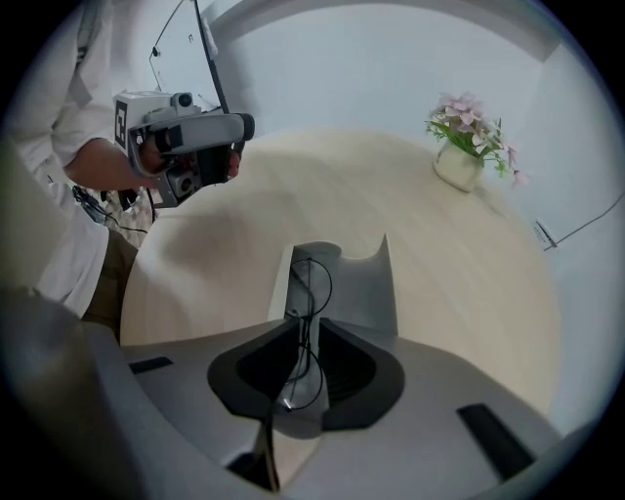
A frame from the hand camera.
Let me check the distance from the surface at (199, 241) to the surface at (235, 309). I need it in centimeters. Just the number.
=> 11.9
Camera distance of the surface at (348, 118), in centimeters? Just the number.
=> 63.7
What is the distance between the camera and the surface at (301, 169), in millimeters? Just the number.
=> 255
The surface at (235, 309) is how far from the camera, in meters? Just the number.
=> 0.132
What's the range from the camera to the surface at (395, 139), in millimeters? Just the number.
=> 362
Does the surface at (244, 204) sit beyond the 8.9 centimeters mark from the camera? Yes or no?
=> yes
